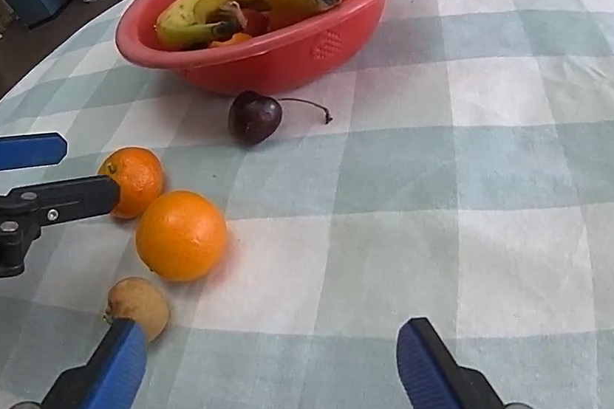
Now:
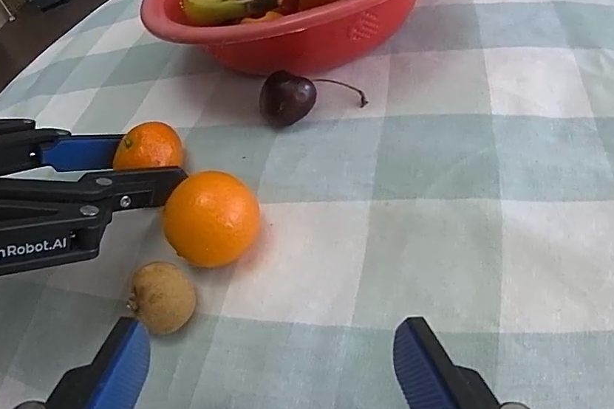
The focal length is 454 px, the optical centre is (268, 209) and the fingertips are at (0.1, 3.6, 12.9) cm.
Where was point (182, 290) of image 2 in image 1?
[156, 303]
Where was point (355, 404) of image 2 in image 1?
[317, 408]
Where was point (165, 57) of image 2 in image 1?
[142, 79]
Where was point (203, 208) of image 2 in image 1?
[172, 226]
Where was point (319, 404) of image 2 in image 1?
[284, 408]
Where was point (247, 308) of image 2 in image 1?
[217, 320]
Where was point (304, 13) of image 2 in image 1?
[268, 35]
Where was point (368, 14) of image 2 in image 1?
[329, 33]
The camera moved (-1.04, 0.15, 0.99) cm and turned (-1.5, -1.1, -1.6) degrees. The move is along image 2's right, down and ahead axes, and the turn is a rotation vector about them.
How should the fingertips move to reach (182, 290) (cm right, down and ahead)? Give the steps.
Same point in image 1: (156, 303)
Lens distortion: too large to triangulate
Depth by eye ≈ 16.5 cm
Right of the camera = (x − centre x) × depth ÷ focal length = (182 − 268) × 16.5 ÷ 454 = -3.1 cm
Down from the camera = (y − centre y) × depth ÷ focal length = (290 − 209) × 16.5 ÷ 454 = 2.9 cm
From the fingertips = (right, down, depth) − fingertips = (-3.1, 2.9, 16.5) − (0.1, 3.6, 12.9) = (-3.2, -0.7, 3.6) cm
Between the fingers? no
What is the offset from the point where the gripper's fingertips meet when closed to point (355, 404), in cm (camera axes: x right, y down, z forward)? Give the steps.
Same point in image 1: (317, 408)
Lens distortion: too large to triangulate
Depth by eye ≈ 13.5 cm
Right of the camera ≈ 2.8 cm
Down from the camera ≈ 6.3 cm
From the fingertips = (right, down, depth) − fingertips = (2.8, 6.3, 13.5) − (0.1, 3.6, 12.9) = (2.7, 2.7, 0.6) cm
Between the fingers? no
